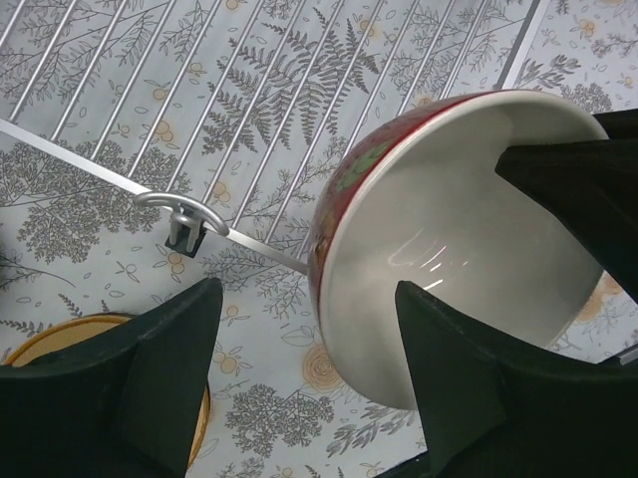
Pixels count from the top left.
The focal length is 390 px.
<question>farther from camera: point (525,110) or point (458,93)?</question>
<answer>point (458,93)</answer>
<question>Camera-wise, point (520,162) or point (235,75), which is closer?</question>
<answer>point (520,162)</answer>
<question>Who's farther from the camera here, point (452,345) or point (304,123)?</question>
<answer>point (304,123)</answer>
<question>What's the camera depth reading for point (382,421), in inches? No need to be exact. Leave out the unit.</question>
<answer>13</answer>
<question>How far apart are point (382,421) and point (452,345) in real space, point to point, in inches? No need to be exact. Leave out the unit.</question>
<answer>11</answer>
